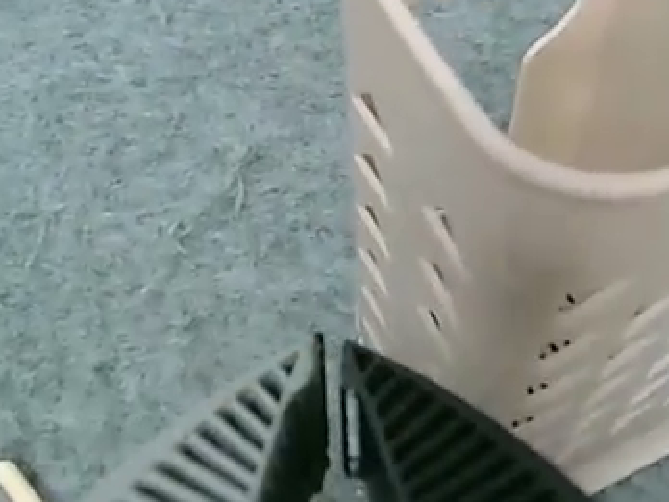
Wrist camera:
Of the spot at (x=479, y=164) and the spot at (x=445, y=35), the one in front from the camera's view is the spot at (x=479, y=164).
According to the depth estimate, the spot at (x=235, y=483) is 9.8 centimeters from the camera.
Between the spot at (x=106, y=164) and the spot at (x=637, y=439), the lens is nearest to the spot at (x=637, y=439).
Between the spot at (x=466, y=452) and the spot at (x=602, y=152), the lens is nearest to the spot at (x=466, y=452).
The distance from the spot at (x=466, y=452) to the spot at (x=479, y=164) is 3.5 centimeters.
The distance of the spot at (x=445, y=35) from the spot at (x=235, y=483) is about 25.6 centimeters.
